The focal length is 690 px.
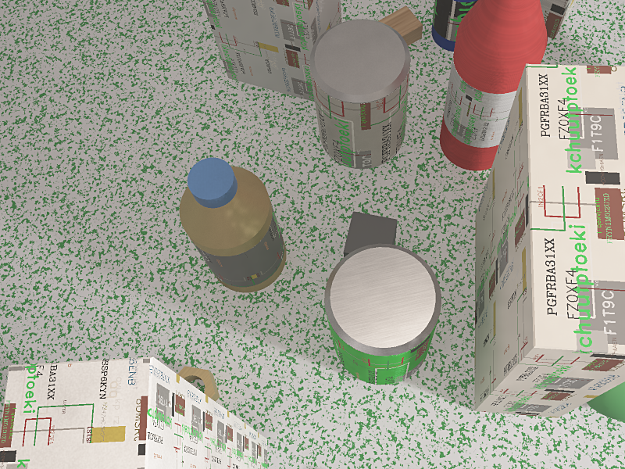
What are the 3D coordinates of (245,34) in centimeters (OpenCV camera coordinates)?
(-5.4, -16.3, 56.4)

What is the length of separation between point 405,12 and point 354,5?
0.190ft

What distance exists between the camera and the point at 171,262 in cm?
57.6

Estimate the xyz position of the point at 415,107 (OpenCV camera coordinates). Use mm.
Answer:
(91, -112, 612)

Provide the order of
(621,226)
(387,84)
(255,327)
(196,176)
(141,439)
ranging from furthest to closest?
(255,327)
(387,84)
(196,176)
(621,226)
(141,439)

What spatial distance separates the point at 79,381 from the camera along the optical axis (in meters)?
0.249

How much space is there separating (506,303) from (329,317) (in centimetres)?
10.9

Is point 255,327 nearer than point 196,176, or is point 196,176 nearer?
point 196,176

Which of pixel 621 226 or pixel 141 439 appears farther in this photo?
pixel 621 226

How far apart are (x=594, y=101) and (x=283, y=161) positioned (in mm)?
295

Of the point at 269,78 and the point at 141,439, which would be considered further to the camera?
the point at 269,78

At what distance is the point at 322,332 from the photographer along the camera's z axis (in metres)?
0.542

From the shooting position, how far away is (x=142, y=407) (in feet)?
0.800

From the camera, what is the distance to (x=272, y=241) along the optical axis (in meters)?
0.507

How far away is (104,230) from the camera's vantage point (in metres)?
0.592

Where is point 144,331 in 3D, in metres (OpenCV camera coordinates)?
(-0.134, 0.078, 0.555)

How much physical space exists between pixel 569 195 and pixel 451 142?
0.743ft

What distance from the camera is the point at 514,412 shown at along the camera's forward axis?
49.8 cm

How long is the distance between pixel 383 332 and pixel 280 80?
277 mm

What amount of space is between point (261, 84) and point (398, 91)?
0.170 meters

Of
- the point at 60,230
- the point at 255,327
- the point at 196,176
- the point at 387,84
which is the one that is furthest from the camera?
the point at 60,230

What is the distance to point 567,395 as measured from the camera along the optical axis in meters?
0.421

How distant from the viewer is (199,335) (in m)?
0.550
